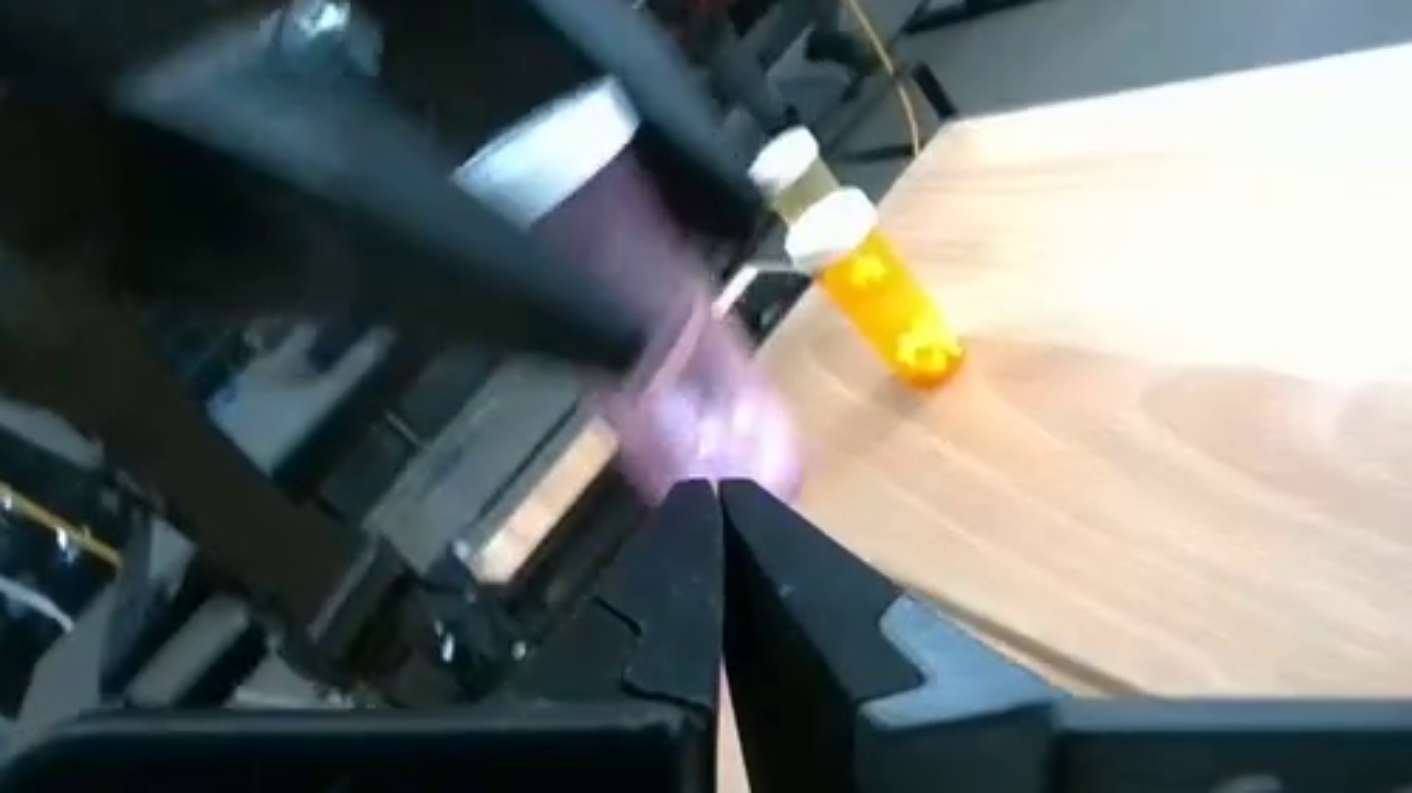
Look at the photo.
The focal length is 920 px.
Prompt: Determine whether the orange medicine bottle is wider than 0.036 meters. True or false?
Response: false

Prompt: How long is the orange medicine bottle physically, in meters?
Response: 0.065 meters

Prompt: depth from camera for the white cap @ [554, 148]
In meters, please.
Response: 0.127 meters

